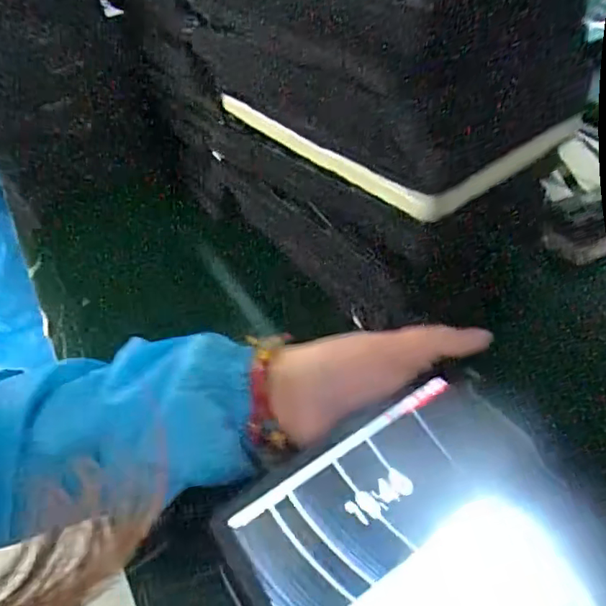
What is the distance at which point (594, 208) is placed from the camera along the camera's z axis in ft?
1.718

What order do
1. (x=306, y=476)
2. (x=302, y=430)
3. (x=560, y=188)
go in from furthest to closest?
(x=560, y=188), (x=302, y=430), (x=306, y=476)

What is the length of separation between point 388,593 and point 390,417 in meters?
0.083

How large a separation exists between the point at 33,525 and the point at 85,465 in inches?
1.51

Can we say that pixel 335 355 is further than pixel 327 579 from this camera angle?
Yes

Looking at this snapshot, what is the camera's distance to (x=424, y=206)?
1.073 feet

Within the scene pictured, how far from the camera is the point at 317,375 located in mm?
302

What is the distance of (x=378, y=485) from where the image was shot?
0.270 m

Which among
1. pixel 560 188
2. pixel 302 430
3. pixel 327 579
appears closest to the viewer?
pixel 327 579

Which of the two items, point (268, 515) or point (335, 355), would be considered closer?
point (268, 515)

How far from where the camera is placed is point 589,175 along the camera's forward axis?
0.622 m

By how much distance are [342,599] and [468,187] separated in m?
0.235

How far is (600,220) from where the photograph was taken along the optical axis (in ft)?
1.664

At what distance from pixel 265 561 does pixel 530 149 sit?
0.292 meters

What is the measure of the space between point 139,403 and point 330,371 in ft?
0.339

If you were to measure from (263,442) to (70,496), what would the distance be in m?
0.104

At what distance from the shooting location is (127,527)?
0.956 ft

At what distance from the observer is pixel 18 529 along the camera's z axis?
10.96 inches

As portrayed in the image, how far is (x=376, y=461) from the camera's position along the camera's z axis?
10.93 inches

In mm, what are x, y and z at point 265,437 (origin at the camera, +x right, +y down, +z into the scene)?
(-20, 73, 293)

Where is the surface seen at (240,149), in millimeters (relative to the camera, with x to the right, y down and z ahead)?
(-51, -124, 440)

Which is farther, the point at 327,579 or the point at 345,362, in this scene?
the point at 345,362

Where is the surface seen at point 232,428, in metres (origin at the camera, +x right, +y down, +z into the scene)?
(-0.037, 0.066, 0.288)
